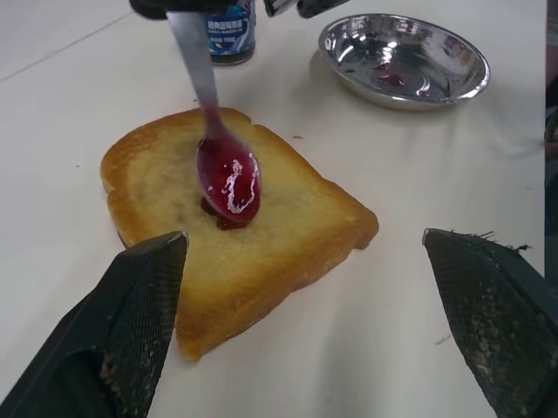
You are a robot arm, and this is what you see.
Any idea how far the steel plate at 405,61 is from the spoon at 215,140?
23.6cm
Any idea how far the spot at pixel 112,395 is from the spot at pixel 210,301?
8.6cm
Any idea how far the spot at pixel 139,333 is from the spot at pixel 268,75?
26.6cm
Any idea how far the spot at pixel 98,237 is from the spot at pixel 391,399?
16.4cm
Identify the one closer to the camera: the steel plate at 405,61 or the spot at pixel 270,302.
the spot at pixel 270,302
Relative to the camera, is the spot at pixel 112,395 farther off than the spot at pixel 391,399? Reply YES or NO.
NO
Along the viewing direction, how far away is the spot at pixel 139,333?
6.7cm
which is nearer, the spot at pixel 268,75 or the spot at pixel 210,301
the spot at pixel 210,301
